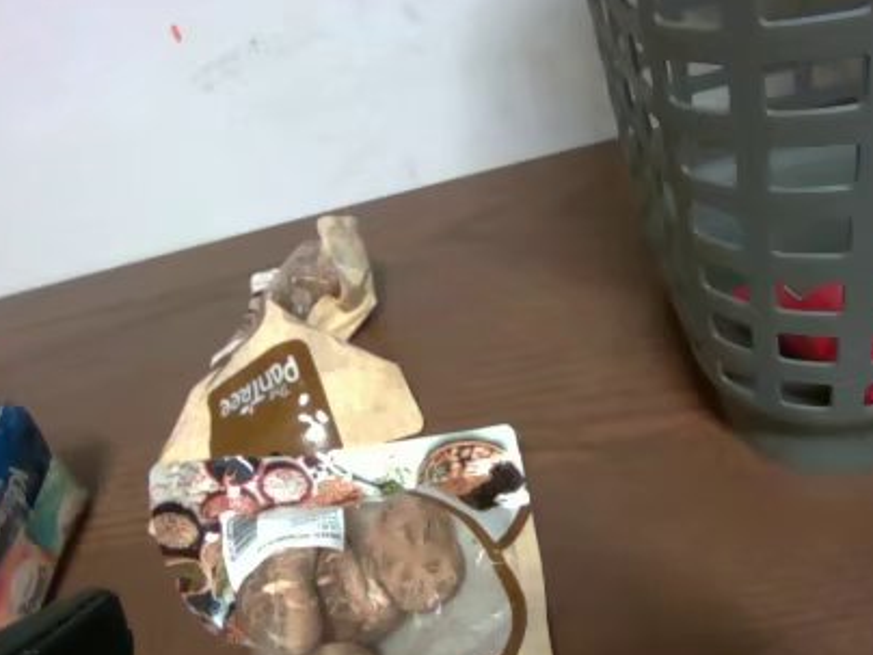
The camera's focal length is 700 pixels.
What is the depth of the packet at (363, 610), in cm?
26.4
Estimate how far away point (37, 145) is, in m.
0.591
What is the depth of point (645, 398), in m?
0.348
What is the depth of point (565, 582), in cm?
28.0
